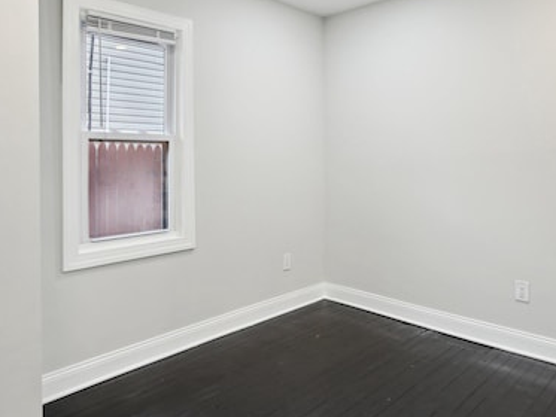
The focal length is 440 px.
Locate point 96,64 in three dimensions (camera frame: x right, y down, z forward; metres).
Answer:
(-1.10, -0.87, 2.57)

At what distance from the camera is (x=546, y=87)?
2.85m

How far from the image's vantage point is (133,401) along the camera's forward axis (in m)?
2.40

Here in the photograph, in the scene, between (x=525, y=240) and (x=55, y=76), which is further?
(x=525, y=240)

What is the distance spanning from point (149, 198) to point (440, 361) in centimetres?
217

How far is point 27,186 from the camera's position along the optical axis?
5.42ft

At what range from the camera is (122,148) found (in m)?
2.77

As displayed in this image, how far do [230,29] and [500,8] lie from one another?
187cm

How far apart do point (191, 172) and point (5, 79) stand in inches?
59.8

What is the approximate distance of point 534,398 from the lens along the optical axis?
252 centimetres

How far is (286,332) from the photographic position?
11.1 feet

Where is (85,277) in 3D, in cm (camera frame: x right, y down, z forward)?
(-111, 39, 254)

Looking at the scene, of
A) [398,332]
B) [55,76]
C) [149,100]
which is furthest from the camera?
[398,332]

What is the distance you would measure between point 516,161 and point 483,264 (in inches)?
29.5

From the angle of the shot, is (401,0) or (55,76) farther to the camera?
(401,0)

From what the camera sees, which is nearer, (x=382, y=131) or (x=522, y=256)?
(x=522, y=256)

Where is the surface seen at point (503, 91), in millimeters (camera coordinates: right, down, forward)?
(1519, -801, 3022)

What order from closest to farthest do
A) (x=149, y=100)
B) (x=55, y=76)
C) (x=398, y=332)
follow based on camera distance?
1. (x=55, y=76)
2. (x=149, y=100)
3. (x=398, y=332)

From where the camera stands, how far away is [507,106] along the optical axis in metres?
3.02

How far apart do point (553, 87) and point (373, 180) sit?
143 cm

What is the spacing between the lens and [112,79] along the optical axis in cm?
266

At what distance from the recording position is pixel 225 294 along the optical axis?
3331 mm

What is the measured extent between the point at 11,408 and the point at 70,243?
0.96m
